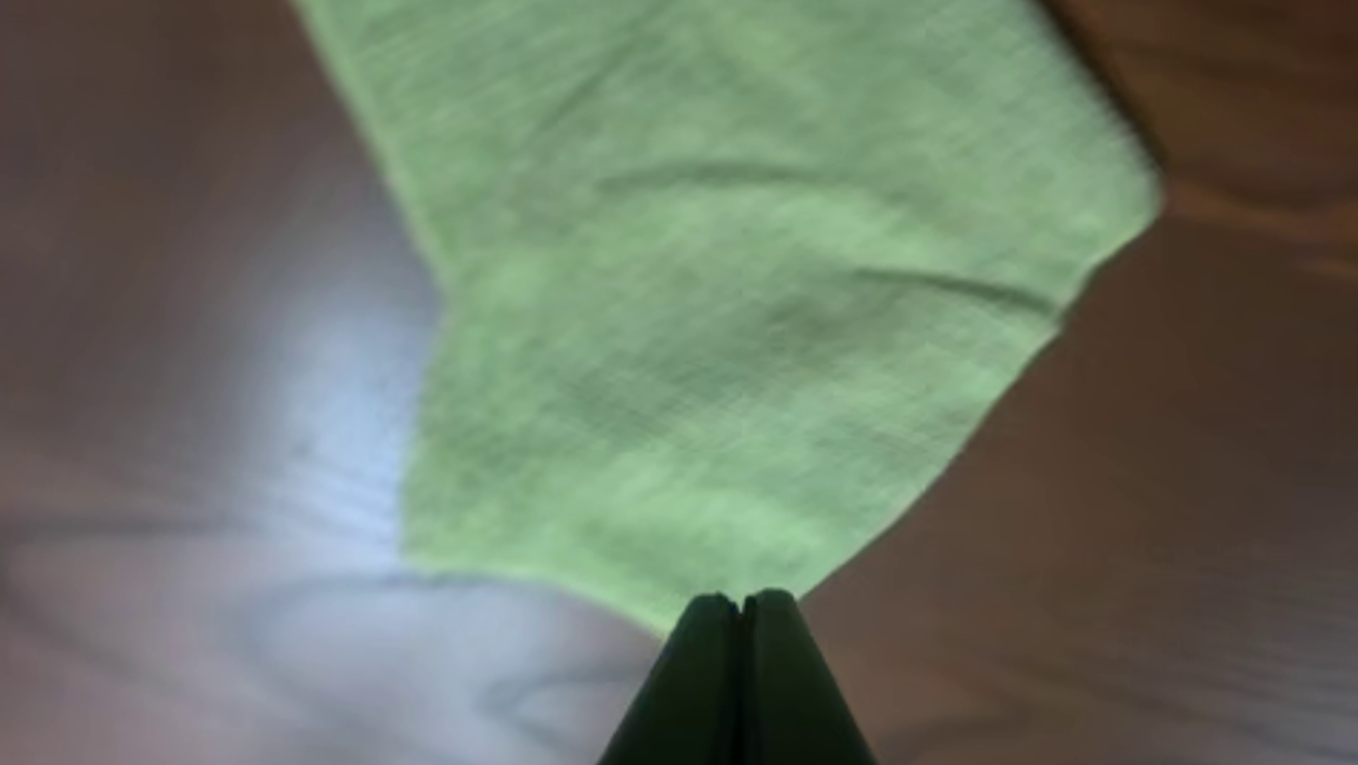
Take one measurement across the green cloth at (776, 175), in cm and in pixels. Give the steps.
Actual span ≈ 21.4 cm
Opposite edges: (422, 251), (1104, 106)
Apparent span = √((1104 − 422)² + (251 − 106)²) = 697 px
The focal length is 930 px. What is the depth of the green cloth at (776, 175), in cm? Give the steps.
Depth = focal length × actual span ÷ apparent span = 930 × 21.4 ÷ 697 = 28.6 cm
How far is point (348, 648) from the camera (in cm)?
33.1
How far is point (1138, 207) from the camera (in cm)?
28.3
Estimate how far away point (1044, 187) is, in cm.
27.4
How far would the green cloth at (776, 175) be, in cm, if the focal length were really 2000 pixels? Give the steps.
Depth = focal length × actual span ÷ apparent span = 2000 × 21.4 ÷ 697 = 61.4 cm
